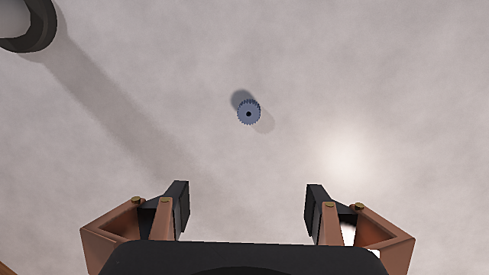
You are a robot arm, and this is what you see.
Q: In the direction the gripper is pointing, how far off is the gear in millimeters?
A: 202 mm
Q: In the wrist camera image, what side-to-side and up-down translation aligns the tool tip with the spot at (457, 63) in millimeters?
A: 250 mm to the right / 62 mm up
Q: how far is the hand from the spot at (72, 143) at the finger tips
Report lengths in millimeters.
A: 351 mm
